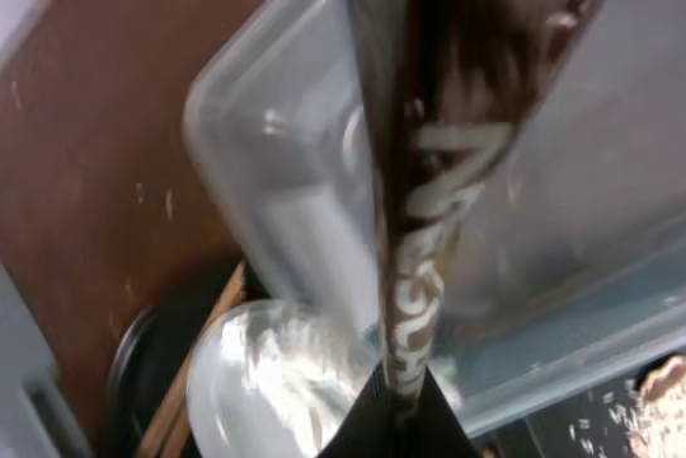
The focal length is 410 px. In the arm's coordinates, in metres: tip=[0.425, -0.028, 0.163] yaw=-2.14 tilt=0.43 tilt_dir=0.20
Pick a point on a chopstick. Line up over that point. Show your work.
Chopstick: at (170, 414)
Going straight down, the gripper lands at: (485, 253)
Error right in the image ≈ -0.259 m
Error up in the image ≈ -0.154 m
Image right, in the arm's axes = (cos(yaw), sin(yaw)) = (cos(-2.14), sin(-2.14)) = (-0.539, -0.842)
Image up, in the arm's axes = (-sin(yaw), cos(yaw)) = (0.842, -0.539)
Move = error right · image right + error up · image up = -0.259 · (-0.539, -0.842) + (-0.154) · (0.842, -0.539) = (0.010, 0.301) m
Target = tip + move = (0.425, -0.028) + (0.010, 0.301) = (0.435, 0.273) m
Distance to move = √(0.010² + 0.301²) = 0.301 m
Lined up before moving (within 0.02 m)? 0.301 ≥ 0.02, so no
